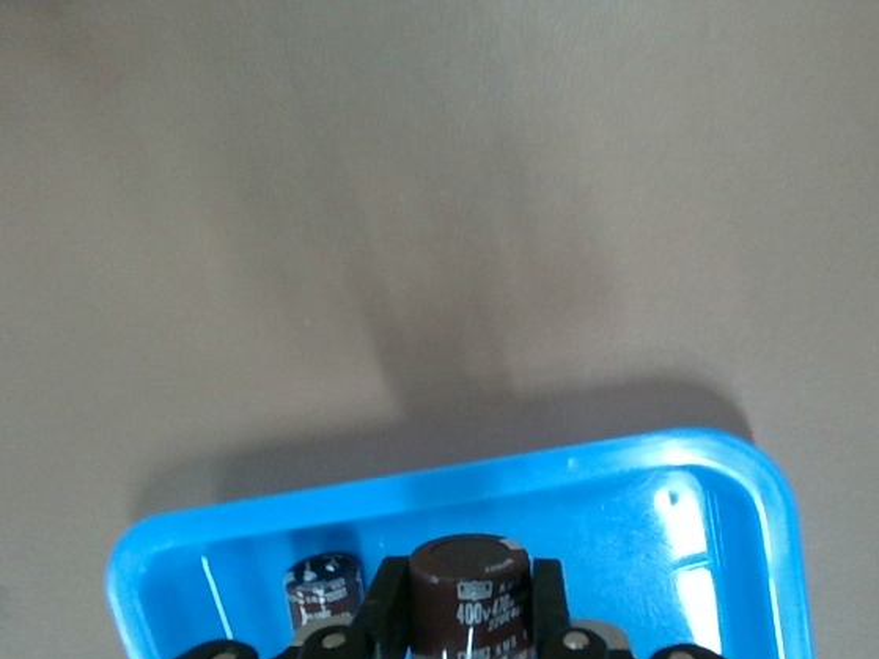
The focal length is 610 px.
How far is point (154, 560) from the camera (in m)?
0.235
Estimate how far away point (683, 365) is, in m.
0.228
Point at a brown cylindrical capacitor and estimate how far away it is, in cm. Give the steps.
Position in the image: (323, 582)
Opposite edges: (286, 595), (362, 581)
Span in the image = sqrt((362 - 286)**2 + (595 - 581)**2) = 77 px
Real span ~ 2.9 cm
Distance = focal length * real span / span in the image = 610 * 2.9 / 77 = 23.0 cm
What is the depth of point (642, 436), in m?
0.200
